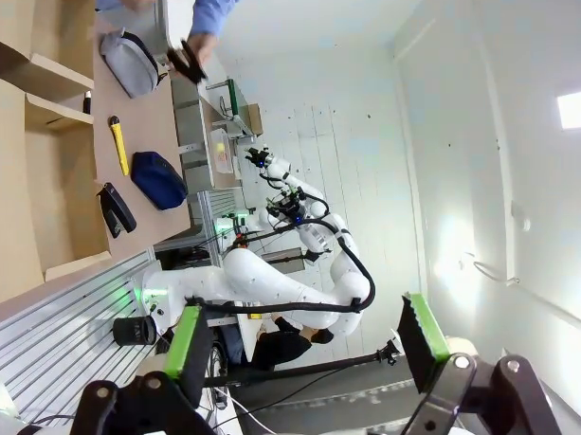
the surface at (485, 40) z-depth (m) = 1.92
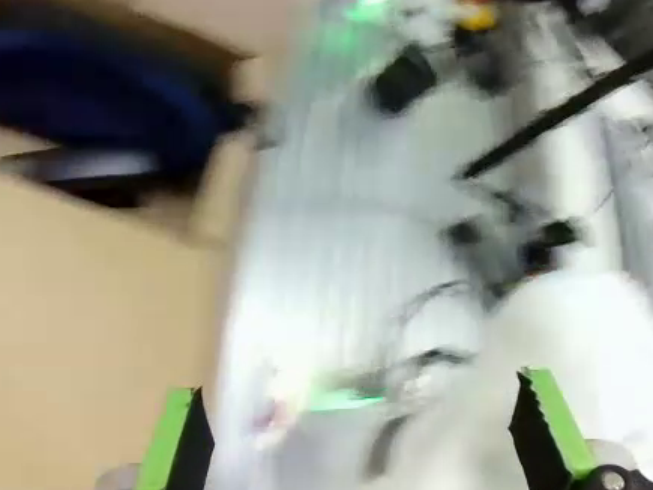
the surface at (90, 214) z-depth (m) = 0.32
